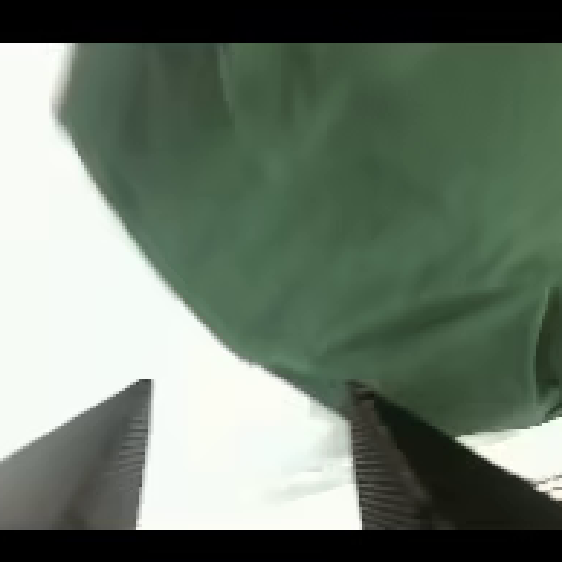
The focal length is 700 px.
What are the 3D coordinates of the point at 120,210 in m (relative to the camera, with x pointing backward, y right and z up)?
(-0.288, -0.067, 0.030)

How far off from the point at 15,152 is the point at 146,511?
0.212m

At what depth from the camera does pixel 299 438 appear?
0.396 metres

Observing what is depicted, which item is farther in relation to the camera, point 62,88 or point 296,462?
point 296,462

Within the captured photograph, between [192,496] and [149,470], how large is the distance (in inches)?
1.43

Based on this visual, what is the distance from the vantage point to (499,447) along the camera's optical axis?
1.539 ft

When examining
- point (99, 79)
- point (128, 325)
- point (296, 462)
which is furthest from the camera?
point (296, 462)

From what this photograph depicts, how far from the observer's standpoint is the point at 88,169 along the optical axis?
0.278 metres

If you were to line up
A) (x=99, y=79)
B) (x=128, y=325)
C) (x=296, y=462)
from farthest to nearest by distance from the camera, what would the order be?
1. (x=296, y=462)
2. (x=128, y=325)
3. (x=99, y=79)

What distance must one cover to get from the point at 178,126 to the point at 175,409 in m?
0.150

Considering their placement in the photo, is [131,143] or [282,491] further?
[282,491]

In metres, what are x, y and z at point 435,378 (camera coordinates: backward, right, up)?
(-0.400, 0.089, -0.056)

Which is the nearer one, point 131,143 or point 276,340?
point 131,143

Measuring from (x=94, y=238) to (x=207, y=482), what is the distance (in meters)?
0.164

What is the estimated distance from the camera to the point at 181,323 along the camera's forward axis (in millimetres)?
330

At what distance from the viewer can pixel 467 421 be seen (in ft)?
1.414

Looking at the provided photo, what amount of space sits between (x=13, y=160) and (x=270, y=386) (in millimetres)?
175

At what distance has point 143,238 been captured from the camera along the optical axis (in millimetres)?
298

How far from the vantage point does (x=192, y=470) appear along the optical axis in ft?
1.240

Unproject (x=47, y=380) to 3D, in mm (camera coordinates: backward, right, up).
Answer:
(-317, -108, -46)

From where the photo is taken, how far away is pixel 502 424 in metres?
0.446

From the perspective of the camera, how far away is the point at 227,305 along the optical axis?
331 millimetres

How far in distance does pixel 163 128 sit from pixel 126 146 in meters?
0.016
